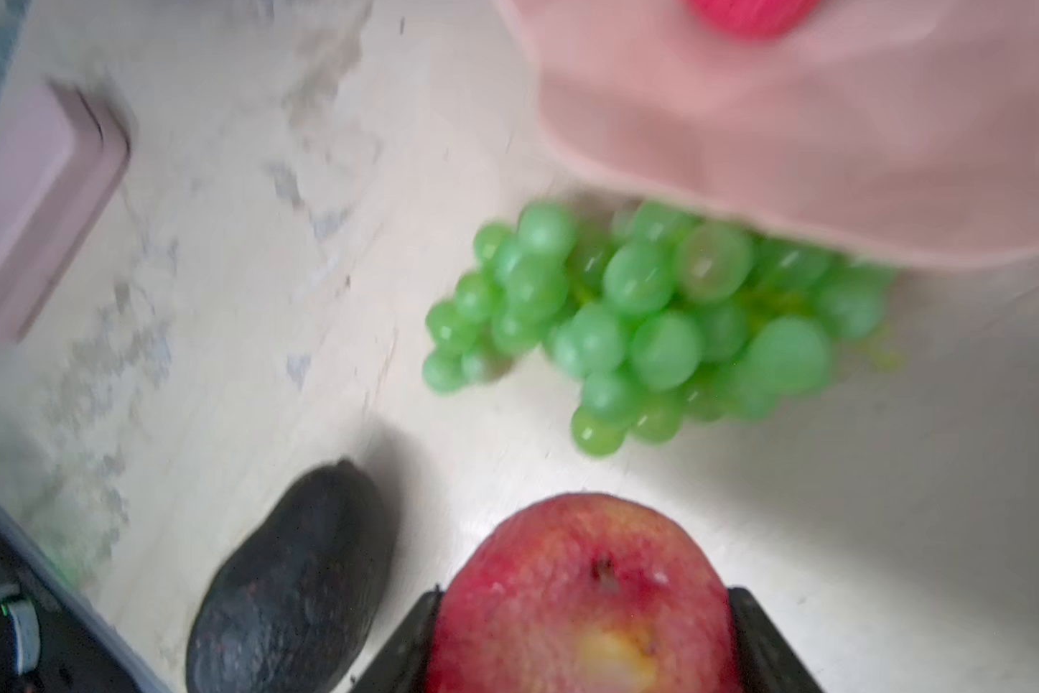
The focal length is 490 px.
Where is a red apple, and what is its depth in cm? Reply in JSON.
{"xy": [584, 673], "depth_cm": 7.2}
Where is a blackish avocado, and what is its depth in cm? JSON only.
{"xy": [286, 613], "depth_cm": 16.8}
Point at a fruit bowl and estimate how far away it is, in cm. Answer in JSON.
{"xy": [1019, 69], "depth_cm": 14.3}
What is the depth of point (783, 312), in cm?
13.6
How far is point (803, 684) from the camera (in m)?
0.070
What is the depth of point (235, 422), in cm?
25.8
